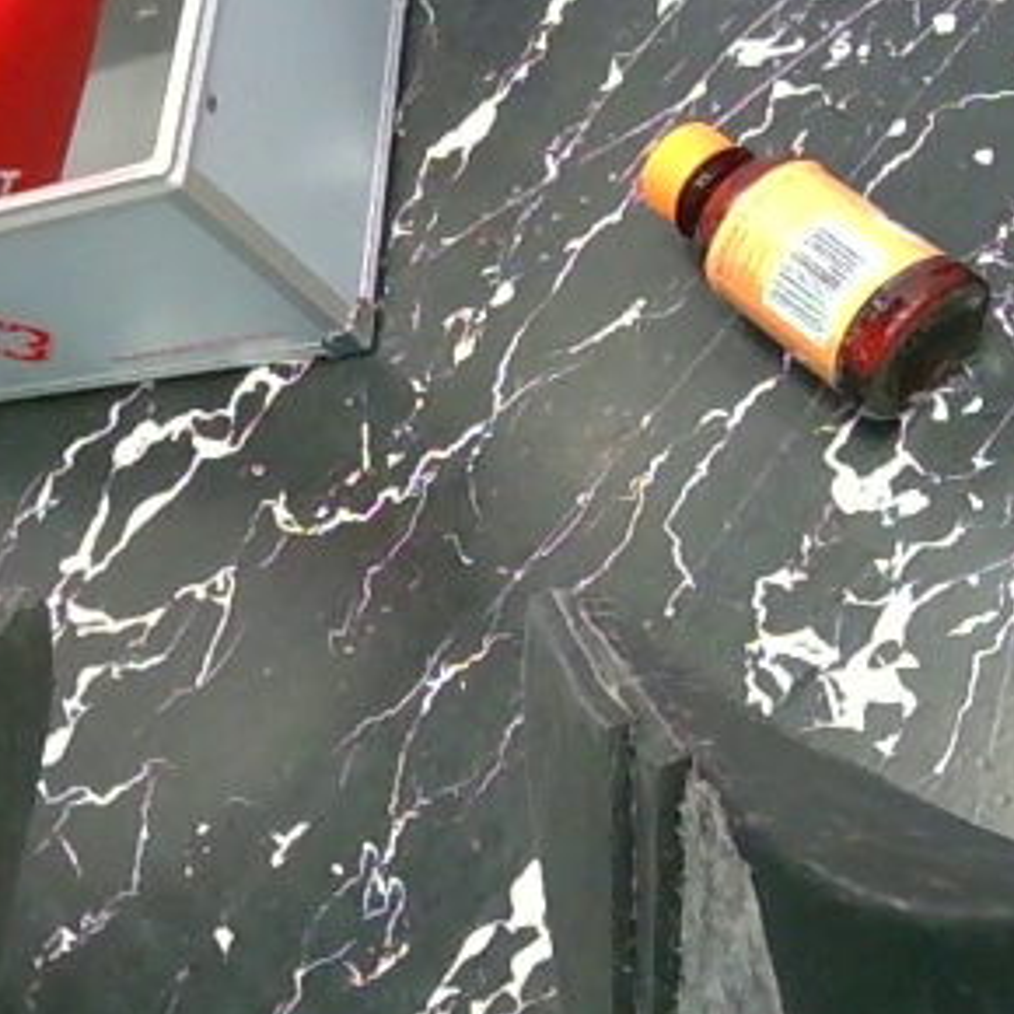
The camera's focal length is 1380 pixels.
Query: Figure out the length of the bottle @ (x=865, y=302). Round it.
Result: 10 centimetres
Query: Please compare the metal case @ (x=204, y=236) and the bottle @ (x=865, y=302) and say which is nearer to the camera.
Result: the bottle
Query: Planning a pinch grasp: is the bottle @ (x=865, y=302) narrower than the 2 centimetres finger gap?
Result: no
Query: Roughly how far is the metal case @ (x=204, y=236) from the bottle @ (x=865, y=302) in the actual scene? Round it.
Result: 18 centimetres
